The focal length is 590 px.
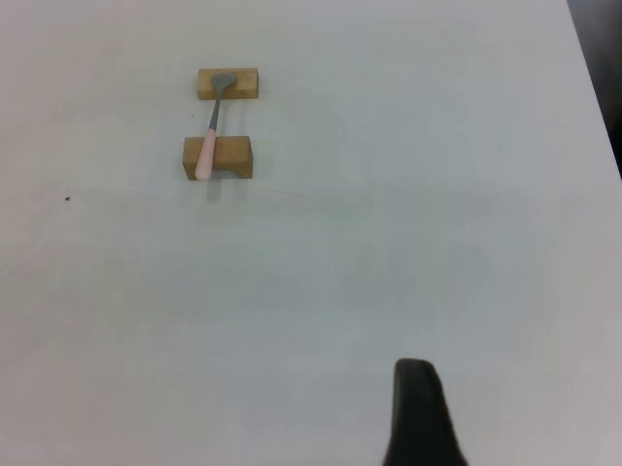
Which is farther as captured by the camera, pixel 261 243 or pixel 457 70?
pixel 457 70

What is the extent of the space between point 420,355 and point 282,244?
0.506 ft

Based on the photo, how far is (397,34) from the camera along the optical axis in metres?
0.658

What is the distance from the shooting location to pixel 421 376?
0.116 meters

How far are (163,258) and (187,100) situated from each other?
0.596 feet

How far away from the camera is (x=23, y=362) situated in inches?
18.94

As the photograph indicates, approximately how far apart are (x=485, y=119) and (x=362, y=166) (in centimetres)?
13.8

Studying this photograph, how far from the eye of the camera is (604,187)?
564mm

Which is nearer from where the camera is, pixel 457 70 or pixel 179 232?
pixel 179 232

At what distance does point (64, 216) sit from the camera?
545mm

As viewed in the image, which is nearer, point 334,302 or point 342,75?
point 334,302

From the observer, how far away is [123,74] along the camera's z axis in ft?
2.056

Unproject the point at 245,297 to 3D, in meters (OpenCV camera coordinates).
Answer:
(-0.052, 0.051, 0.509)

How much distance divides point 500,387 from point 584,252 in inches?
6.02

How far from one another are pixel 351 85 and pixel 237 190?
0.173 metres

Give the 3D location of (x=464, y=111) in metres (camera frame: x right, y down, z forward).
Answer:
(0.162, -0.130, 0.607)

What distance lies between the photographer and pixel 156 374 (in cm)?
47.7

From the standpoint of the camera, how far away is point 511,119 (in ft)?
1.975

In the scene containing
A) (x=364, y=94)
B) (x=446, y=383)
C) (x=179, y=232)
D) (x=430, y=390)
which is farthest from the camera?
(x=364, y=94)

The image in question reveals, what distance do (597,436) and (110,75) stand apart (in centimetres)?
56.3

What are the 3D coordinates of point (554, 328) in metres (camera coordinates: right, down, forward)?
(0.207, 0.076, 0.497)

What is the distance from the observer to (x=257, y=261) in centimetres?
52.5

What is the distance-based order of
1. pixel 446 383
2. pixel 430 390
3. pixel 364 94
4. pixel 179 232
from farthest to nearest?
pixel 364 94 > pixel 179 232 > pixel 446 383 > pixel 430 390
